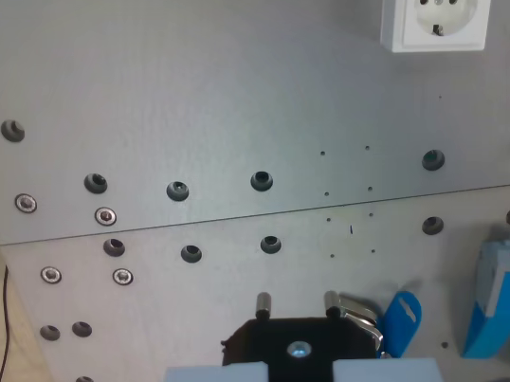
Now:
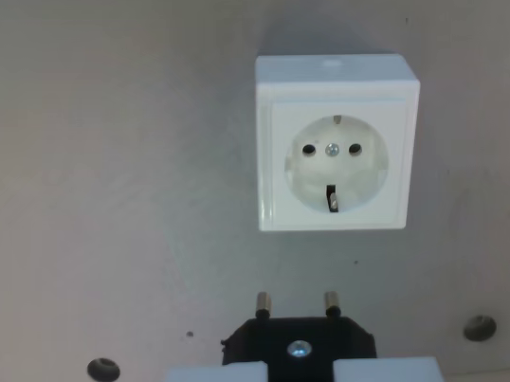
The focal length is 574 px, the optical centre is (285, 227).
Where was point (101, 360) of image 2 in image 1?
[260, 173]
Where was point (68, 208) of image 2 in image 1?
[253, 55]
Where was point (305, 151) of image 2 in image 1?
[421, 1]
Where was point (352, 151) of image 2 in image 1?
[451, 1]
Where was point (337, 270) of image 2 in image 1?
[427, 103]
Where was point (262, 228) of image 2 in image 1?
[392, 50]
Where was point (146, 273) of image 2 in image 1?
[298, 105]
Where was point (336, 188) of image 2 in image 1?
[440, 26]
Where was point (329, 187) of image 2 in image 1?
[435, 25]
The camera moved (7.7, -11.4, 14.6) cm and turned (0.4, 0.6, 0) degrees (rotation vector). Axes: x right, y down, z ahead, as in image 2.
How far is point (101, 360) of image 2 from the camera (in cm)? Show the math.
Same point in image 1: (260, 173)
Lens distortion: small
Without the rotation = (260, 173) rotated by (-0.4, -0.6, 0) degrees = (254, 177)
Parallax in y = 177 - 360 = -183 px
Pixels from centre = 177 - 227 = -50 px
Depth = (focal length · move down - pixels from centre · move ahead) / parallax = (574 · (-11.4) - (-50) · 14.6) / (-183) = (-6543.6 - (-730)) / (-183) = -5813.6 / (-183) = 31.8 cm
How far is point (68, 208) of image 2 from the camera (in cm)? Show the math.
Same point in image 1: (253, 55)
Lens distortion: small
Without the rotation = (253, 55) rotated by (-0.4, -0.6, 0) degrees = (247, 59)
Parallax in x = 247 - 68 = 179 px
Pixels from centre = 247 - 285 = -38 px
Depth = (focal length · move right - pixels from centre · move ahead) / parallax = (574 · 7.7 - (-38) · 14.6) / 179 = (4419.8 - (-554.8)) / 179 = 4974.6 / 179 = 27.8 cm
